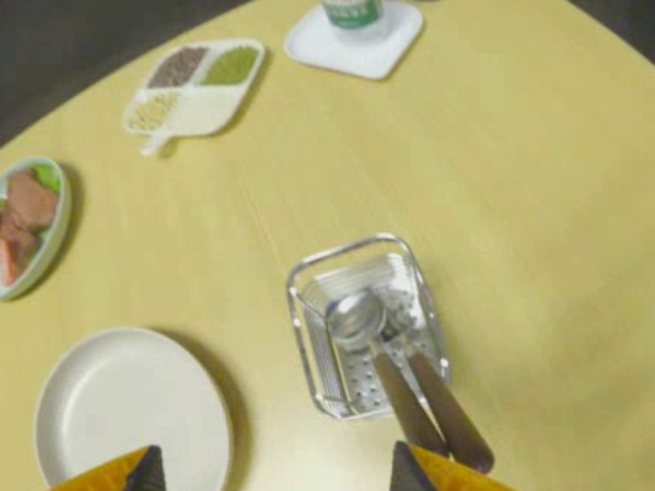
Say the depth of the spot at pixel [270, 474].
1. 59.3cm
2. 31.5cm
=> 2
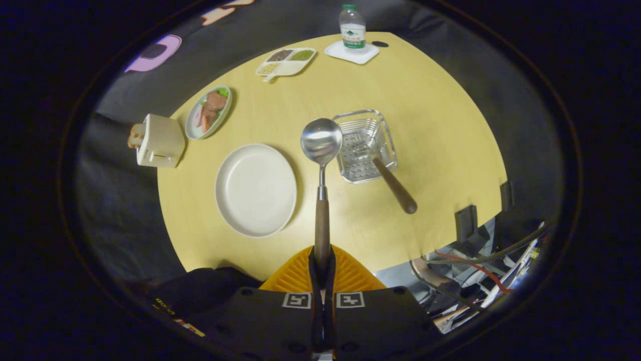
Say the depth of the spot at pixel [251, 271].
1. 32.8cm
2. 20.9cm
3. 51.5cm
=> 1
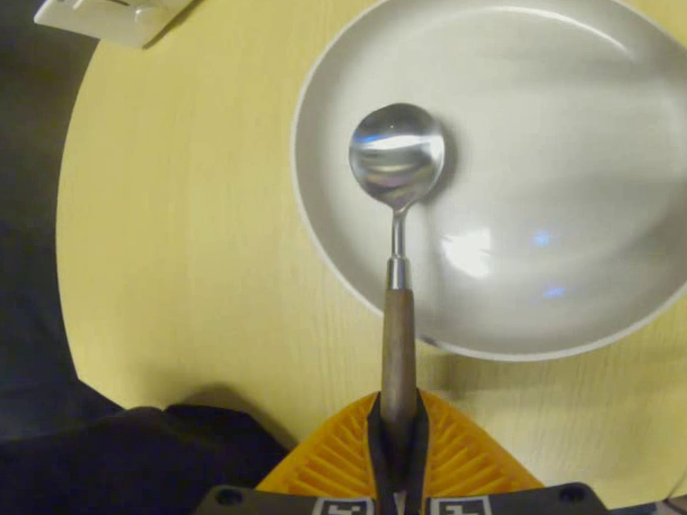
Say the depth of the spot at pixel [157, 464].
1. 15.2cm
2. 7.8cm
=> 1
